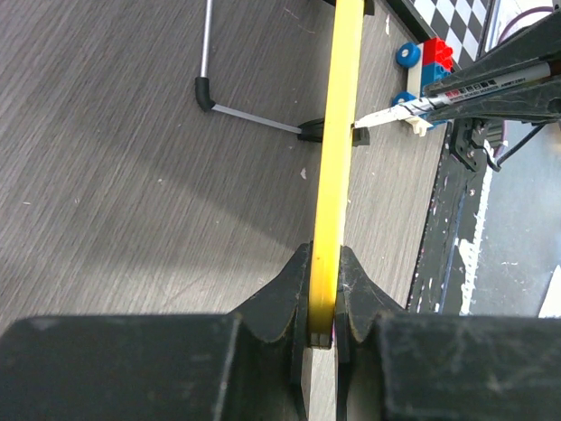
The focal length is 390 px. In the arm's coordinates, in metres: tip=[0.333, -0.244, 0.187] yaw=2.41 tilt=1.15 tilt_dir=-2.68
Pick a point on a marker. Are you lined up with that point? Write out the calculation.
Marker: pixel (411, 108)
Going straight down, the gripper lands at: (173, 257)
Offset right in the picture: about 0.100 m
Offset up in the picture: about 0.094 m
Picture right, in the arm's axes = (cos(yaw), sin(yaw)) = (cos(2.41), sin(2.41)) = (-0.744, 0.668)
Picture up, in the arm's axes = (-sin(yaw), cos(yaw)) = (-0.668, -0.744)
Move = offset right * picture right + offset up * picture up = 0.100 * (-0.744, 0.668) + 0.094 * (-0.668, -0.744) = (-0.137, -0.003) m
New position = tip + move = (0.333, -0.244) + (-0.137, -0.003) = (0.196, -0.247) m
Distance to move = sqrt((-0.137)^2 + (-0.003)^2) = 0.137 m
Lined up (within 0.02 m)? 0.137 >= 0.02, so no
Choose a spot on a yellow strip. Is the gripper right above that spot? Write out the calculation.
Yellow strip: pixel (348, 39)
Going straight down, the gripper lands at: (173, 257)
Offset right in the picture: about -0.025 m, ignoring height (the point only appears right of the landing spot because of the viewpoint)
Offset up in the picture: about 0.058 m
Picture right, in the arm's axes = (cos(yaw), sin(yaw)) = (cos(2.41), sin(2.41)) = (-0.744, 0.668)
Picture up, in the arm's axes = (-sin(yaw), cos(yaw)) = (-0.668, -0.744)
Move = offset right * picture right + offset up * picture up = -0.025 * (-0.744, 0.668) + 0.058 * (-0.668, -0.744) = (-0.020, -0.060) m
New position = tip + move = (0.333, -0.244) + (-0.020, -0.060) = (0.313, -0.304) m
Distance to move = sqrt((-0.020)^2 + (-0.060)^2) = 0.063 m
Lined up (within 0.02 m)? 0.063 >= 0.02, so no
